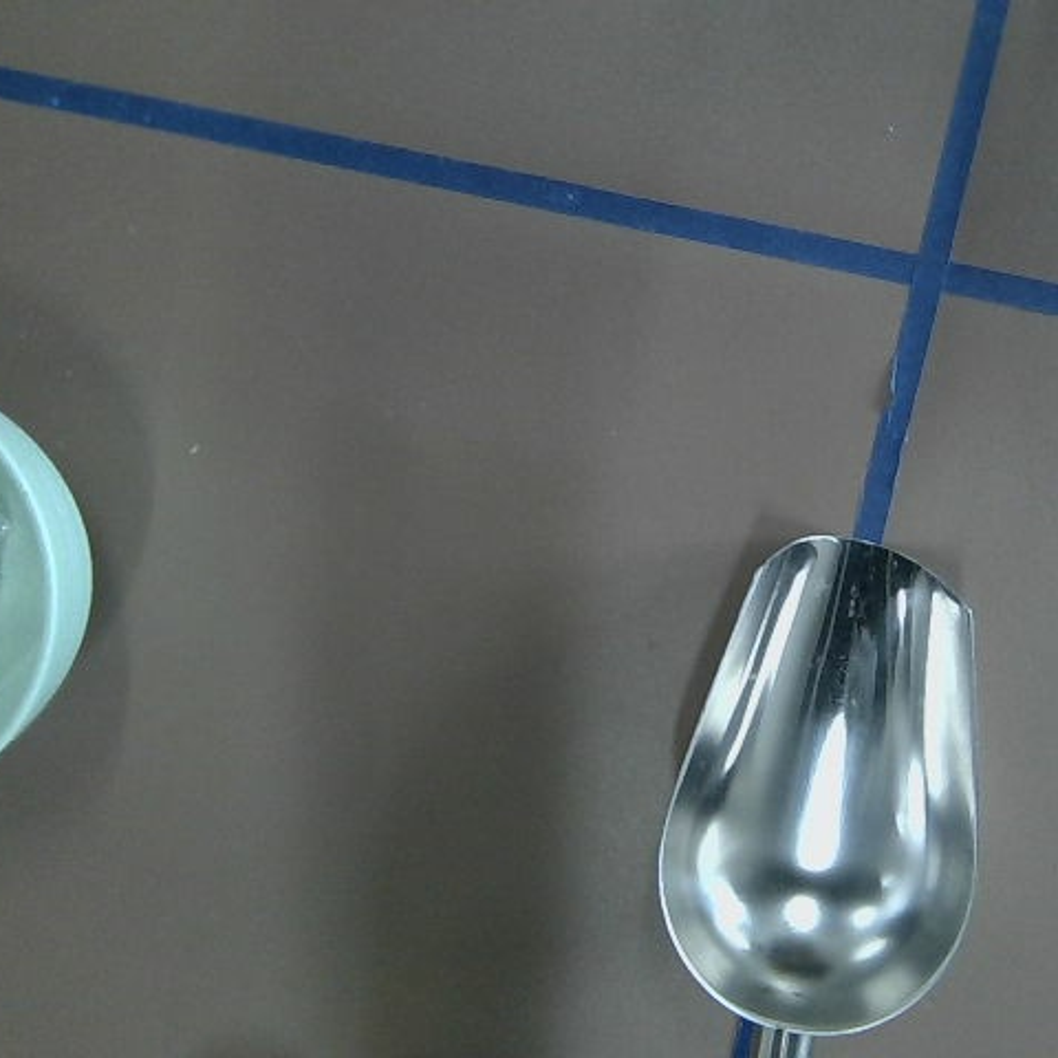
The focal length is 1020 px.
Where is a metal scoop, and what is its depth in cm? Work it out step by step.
Position in the image: (816, 860)
Edge pixels: (673, 796), (975, 796)
Size in pixels = 975 - 673 = 302 px
Real size ≈ 9.5 cm
Distance = focal length × real size / size in pixels = 1020 × 9.5 / 302 = 32.1 cm
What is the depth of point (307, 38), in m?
0.323
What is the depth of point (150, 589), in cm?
34.2
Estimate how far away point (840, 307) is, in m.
0.328
